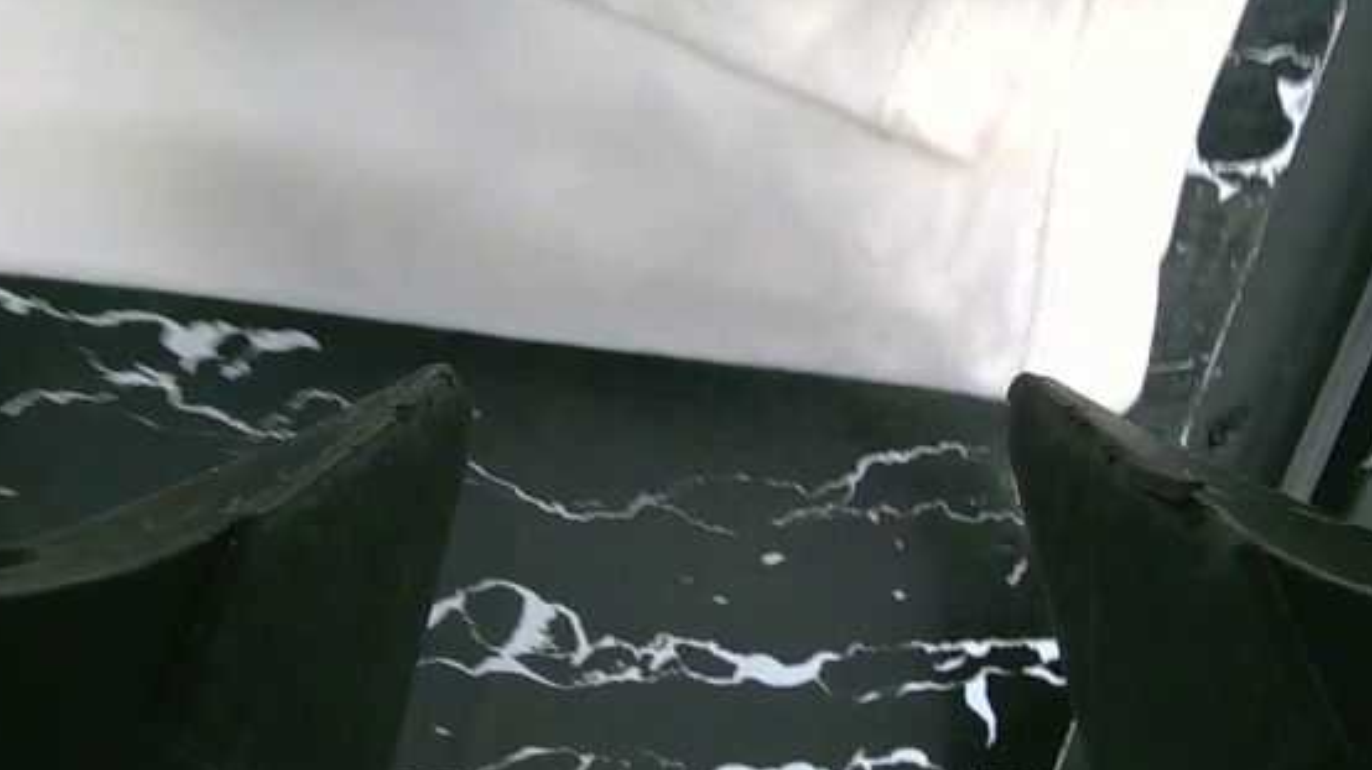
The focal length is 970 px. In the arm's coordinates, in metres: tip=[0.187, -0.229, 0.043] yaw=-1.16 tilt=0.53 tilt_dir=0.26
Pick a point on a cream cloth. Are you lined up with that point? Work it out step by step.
Cream cloth: pixel (729, 18)
Going straight down, the gripper lands at: (732, 329)
Gap right in the picture ≈ -0.001 m
Gap up in the picture ≈ 0.055 m
Picture right, in the arm's axes = (cos(yaw), sin(yaw)) = (cos(-1.16), sin(-1.16)) = (0.399, -0.917)
Picture up, in the arm's axes = (-sin(yaw), cos(yaw)) = (0.917, 0.399)
Move = gap right × picture right + gap up × picture up = -0.001 × (0.399, -0.917) + 0.055 × (0.917, 0.399) = (0.050, 0.023) m
Target = tip + move = (0.187, -0.229) + (0.050, 0.023) = (0.237, -0.206) m
Distance to move = √(0.050² + 0.023²) = 0.055 m
Lined up (within 0.02 m)? 0.055 ≥ 0.02, so no
